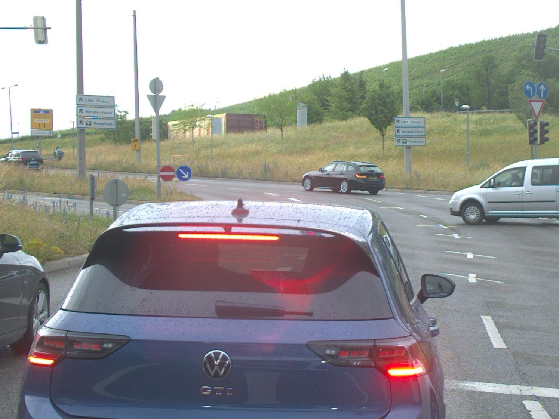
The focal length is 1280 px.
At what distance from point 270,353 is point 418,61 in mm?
63954

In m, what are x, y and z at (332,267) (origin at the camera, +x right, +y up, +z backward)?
(0.21, -0.23, -5.02)

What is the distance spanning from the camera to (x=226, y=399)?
4.70 m

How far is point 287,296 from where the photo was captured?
191 inches

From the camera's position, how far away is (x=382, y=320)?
15.5 feet

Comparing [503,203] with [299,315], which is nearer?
[299,315]

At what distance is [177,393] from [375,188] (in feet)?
173

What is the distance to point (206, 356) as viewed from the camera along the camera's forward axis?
4699 millimetres

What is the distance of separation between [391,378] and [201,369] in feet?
2.28

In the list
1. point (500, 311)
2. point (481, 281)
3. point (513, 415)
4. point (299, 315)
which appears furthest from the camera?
point (481, 281)

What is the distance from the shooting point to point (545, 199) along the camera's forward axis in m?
34.3

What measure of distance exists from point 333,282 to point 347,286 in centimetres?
8

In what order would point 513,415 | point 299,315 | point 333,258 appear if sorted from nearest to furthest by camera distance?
1. point 299,315
2. point 333,258
3. point 513,415

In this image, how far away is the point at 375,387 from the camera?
15.4 feet

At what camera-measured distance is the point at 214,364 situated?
4.69 m

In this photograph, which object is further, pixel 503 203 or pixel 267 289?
pixel 503 203

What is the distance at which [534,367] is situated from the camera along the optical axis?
11539 millimetres

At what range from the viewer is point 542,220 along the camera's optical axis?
36477 millimetres

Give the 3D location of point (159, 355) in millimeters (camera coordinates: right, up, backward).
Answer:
(-443, -534, -4730)

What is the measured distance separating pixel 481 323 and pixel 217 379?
10337 mm

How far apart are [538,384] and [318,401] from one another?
5999 mm

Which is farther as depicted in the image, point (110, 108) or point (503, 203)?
point (110, 108)

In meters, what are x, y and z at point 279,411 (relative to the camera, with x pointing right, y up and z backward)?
(0.00, -0.73, -4.68)
